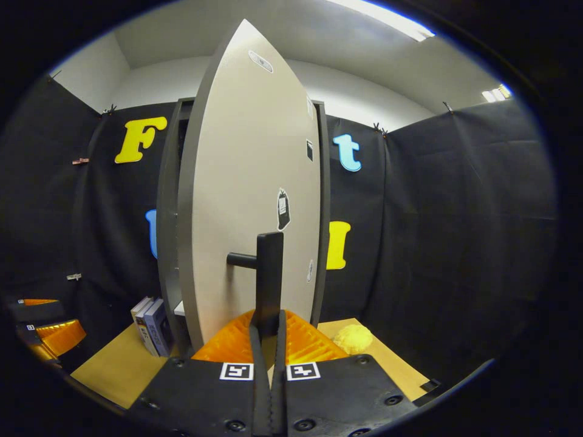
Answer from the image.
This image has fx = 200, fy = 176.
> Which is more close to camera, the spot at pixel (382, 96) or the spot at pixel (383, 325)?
spot at pixel (383, 325)
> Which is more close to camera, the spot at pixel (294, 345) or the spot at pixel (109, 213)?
spot at pixel (294, 345)
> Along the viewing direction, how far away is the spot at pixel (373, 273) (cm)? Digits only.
118.3
